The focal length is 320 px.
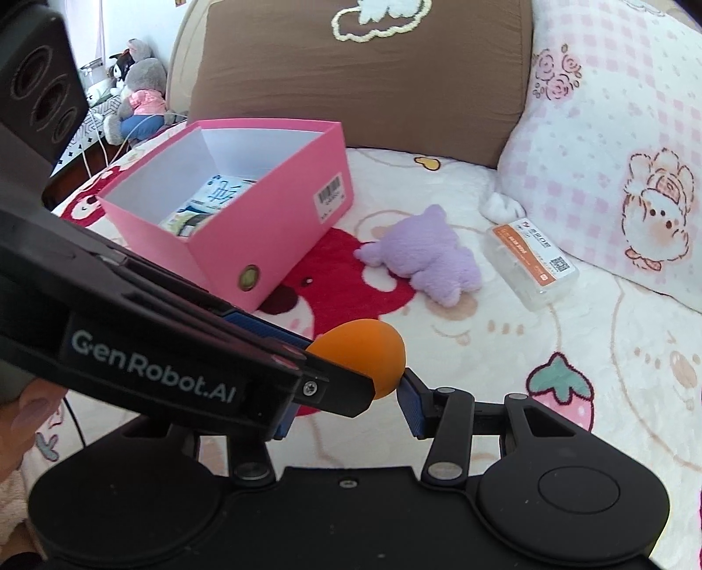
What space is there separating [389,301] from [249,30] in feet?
1.523

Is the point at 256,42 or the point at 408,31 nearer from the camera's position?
the point at 408,31

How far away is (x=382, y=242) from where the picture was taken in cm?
26.1

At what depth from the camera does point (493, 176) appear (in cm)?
33.1

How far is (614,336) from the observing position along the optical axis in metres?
0.194

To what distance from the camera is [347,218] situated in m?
0.319

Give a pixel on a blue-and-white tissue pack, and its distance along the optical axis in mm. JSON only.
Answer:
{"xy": [215, 197], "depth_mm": 358}

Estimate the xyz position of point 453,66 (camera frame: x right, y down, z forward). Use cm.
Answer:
(11.2, -25.3, 26.6)

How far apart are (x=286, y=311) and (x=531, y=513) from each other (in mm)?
237

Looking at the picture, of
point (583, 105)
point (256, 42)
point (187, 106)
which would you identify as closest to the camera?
point (583, 105)

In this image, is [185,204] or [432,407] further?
[185,204]

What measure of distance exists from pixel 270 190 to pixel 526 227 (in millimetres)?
209

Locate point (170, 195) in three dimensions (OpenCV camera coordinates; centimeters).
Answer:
(-23.5, -14.7, 37.7)

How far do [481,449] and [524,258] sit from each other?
144 mm

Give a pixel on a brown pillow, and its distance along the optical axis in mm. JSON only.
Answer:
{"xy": [364, 79], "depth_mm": 318}

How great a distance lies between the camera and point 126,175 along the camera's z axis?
1.036ft

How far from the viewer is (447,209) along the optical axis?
1.000ft

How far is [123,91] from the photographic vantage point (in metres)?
0.700

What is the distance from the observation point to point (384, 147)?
1.250ft
